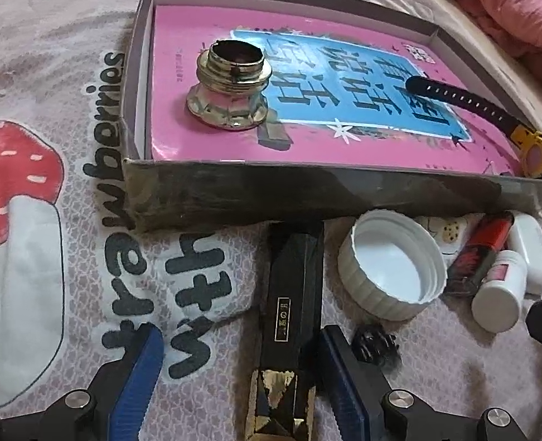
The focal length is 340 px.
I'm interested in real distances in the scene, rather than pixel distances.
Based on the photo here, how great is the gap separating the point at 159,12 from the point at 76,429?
28.1 cm

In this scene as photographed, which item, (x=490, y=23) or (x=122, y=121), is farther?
(x=490, y=23)

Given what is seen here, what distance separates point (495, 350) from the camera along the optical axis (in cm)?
14.1

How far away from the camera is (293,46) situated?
0.783ft

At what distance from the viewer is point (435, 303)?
14.9cm

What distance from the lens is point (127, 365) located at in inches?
3.31

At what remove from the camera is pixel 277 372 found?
0.356 ft

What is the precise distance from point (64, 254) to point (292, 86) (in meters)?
0.16

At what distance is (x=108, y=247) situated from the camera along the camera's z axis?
11.8cm

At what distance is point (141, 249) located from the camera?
123 millimetres

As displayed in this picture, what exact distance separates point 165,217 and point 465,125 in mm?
241

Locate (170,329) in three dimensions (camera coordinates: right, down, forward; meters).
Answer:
(-0.034, 0.037, 0.111)

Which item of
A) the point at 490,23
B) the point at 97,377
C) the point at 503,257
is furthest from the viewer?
the point at 490,23

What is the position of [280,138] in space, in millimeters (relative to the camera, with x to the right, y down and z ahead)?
(5, -42, 172)

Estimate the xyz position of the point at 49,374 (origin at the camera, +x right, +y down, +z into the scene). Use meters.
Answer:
(-0.073, 0.051, 0.089)

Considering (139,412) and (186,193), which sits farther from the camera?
(186,193)

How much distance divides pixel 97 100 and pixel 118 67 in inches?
1.46

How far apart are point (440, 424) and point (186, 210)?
0.11m

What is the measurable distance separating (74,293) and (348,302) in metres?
0.11

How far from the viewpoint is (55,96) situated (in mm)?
161

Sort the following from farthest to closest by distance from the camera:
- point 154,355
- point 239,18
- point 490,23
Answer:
point 490,23 > point 239,18 > point 154,355

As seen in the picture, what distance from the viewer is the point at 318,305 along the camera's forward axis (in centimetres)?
12.7

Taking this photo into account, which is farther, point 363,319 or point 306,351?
point 363,319
